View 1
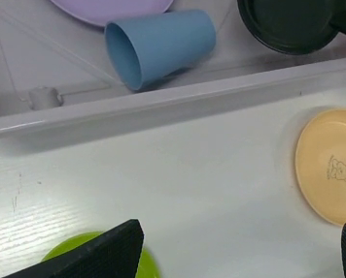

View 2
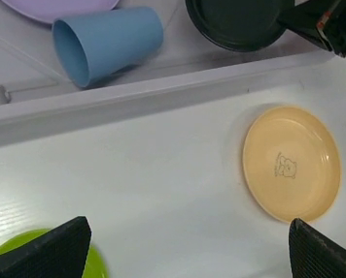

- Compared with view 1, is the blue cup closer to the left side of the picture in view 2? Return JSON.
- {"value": "yes"}
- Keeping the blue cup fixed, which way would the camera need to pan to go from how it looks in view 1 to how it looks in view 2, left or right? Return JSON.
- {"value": "right"}
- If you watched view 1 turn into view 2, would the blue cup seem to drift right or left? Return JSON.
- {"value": "left"}
